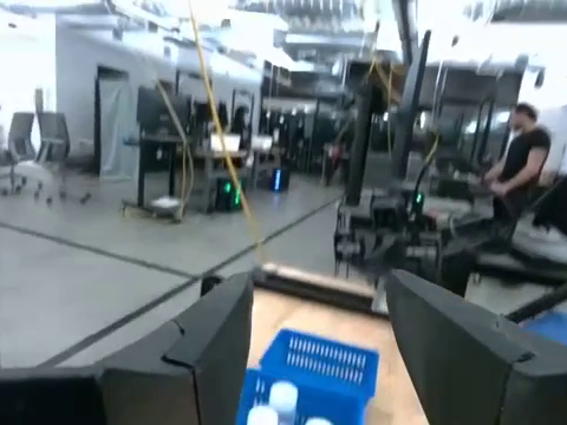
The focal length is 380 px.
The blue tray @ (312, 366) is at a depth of 0.579 meters.
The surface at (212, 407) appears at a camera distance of 0.068 meters.
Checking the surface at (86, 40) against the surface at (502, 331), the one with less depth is the surface at (502, 331).
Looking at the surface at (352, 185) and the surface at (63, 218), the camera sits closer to the surface at (352, 185).
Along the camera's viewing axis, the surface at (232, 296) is 0.086 meters out.
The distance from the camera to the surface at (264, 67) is 5.247 meters.
